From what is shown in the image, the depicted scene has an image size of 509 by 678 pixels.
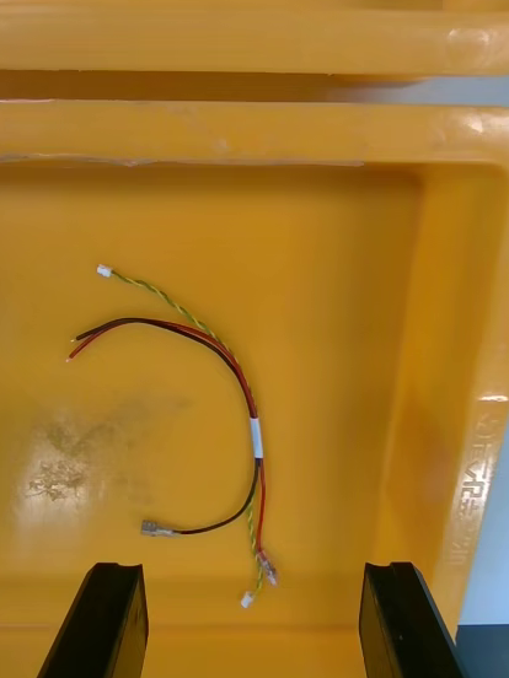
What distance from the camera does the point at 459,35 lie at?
0.123m

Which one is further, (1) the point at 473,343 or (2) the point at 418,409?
(2) the point at 418,409

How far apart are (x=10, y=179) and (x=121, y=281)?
59 mm

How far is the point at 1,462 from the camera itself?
0.247 metres

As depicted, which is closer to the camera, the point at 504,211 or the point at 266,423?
the point at 504,211

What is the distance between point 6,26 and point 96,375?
0.476 ft

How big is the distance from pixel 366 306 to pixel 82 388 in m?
0.139

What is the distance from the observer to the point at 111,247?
20.7 cm

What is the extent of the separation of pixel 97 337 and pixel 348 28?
0.521 ft

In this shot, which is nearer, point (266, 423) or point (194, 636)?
point (266, 423)

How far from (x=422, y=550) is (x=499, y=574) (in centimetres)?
12.7

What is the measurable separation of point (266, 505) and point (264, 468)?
24 millimetres

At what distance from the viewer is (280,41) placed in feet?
0.406

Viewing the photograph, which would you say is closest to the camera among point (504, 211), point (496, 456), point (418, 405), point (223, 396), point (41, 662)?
point (504, 211)

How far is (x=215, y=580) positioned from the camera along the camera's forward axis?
280 millimetres

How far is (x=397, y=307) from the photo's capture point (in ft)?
0.719

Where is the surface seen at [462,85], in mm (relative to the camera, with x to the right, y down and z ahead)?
(83, -101, 191)

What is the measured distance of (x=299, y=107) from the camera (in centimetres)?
12.9

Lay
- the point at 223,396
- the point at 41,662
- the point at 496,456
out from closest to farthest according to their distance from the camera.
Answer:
the point at 496,456 < the point at 223,396 < the point at 41,662

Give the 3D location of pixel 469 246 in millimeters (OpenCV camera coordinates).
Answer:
(72, -31, 162)

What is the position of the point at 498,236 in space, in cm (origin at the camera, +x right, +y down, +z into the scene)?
(7.4, -3.1, 14.6)

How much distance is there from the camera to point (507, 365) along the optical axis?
0.159m

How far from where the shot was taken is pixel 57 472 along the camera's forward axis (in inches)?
9.83
